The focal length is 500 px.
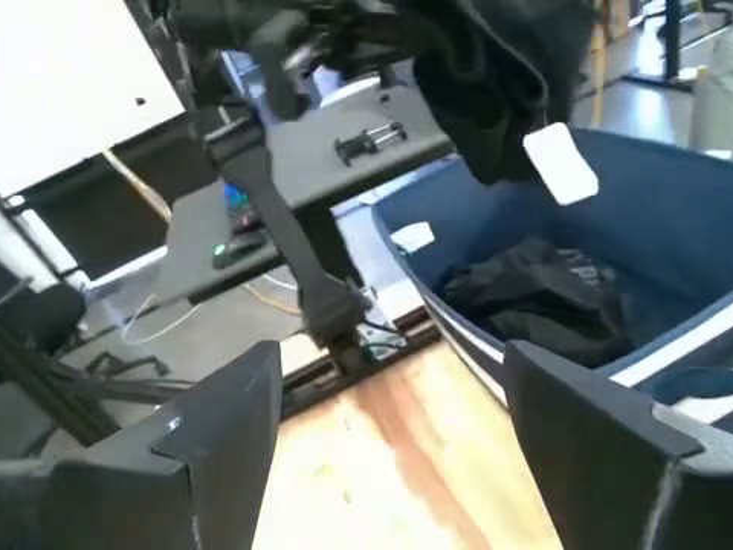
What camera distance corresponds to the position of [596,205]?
646 millimetres

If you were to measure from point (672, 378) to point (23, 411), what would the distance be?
1640 millimetres

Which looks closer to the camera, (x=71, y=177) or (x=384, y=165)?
(x=384, y=165)

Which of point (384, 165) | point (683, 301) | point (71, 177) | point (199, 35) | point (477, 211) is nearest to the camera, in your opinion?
point (199, 35)

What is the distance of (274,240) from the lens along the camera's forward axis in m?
0.654

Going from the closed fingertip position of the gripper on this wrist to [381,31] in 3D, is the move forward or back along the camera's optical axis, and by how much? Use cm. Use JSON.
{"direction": "forward", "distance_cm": 20.8}

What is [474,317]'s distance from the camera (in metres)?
0.603

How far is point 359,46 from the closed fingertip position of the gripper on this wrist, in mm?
269

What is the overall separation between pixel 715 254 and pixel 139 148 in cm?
312.6

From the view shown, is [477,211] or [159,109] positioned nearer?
[477,211]

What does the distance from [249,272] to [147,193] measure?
2287 millimetres

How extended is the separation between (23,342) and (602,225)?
731 millimetres

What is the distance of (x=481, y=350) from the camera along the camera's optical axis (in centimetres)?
44.8

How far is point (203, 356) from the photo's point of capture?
7.915 feet

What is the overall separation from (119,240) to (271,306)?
1.416m

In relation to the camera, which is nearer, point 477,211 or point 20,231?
point 477,211

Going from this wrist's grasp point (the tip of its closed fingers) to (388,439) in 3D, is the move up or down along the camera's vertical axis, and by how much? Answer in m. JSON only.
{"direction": "down", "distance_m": 0.202}

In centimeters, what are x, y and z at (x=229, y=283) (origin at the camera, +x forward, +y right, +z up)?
(108.3, -30.0, -1.8)

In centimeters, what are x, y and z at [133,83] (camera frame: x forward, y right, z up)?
(279.1, -133.1, 109.4)

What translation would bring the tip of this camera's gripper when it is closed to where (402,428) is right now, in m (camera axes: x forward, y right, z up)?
(0.566, 0.040, -0.190)

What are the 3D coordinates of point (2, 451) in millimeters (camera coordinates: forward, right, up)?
(1295, -978, -473)

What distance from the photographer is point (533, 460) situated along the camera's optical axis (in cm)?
9.4

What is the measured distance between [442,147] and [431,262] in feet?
1.354

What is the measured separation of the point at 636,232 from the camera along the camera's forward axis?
600mm

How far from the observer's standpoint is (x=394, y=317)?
33.07 inches

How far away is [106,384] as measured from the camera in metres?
0.641

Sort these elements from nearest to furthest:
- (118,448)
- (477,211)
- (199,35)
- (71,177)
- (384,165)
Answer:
(118,448), (199,35), (477,211), (384,165), (71,177)
